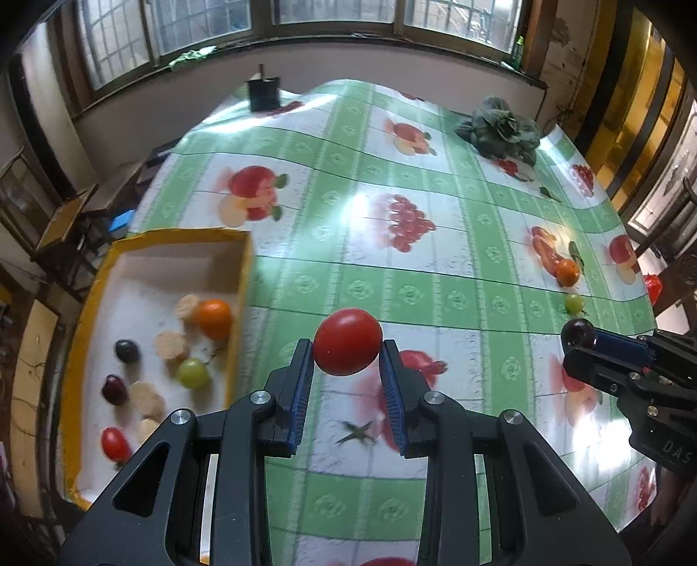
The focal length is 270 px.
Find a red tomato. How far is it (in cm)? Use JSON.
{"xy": [349, 337], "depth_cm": 11.0}
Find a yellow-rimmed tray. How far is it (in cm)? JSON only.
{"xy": [146, 272], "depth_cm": 24.0}
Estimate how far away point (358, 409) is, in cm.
19.7
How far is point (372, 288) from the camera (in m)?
0.256
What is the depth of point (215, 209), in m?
0.279
